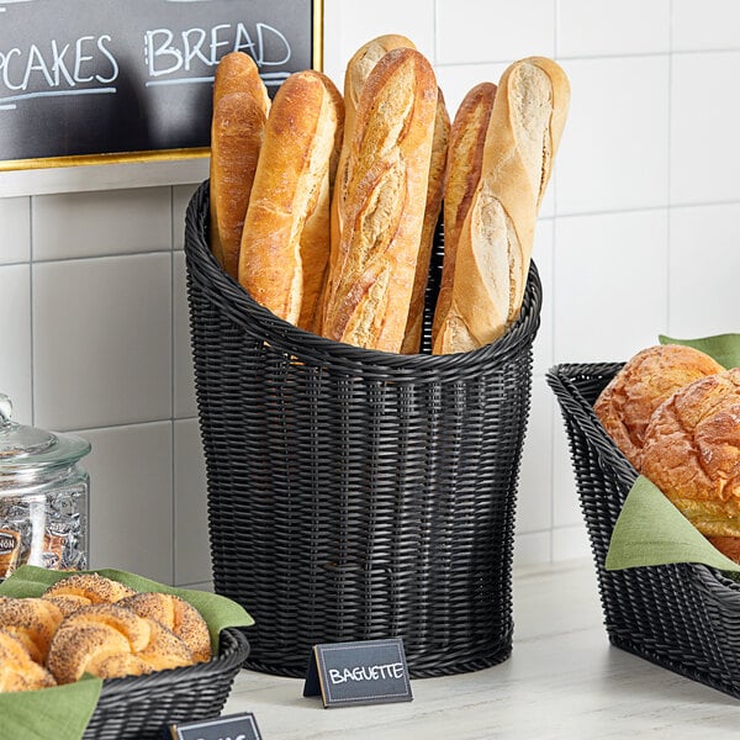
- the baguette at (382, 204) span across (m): 0.07
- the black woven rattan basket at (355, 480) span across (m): 0.37
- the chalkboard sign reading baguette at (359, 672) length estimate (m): 0.09
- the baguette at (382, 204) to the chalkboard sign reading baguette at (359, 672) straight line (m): 0.42
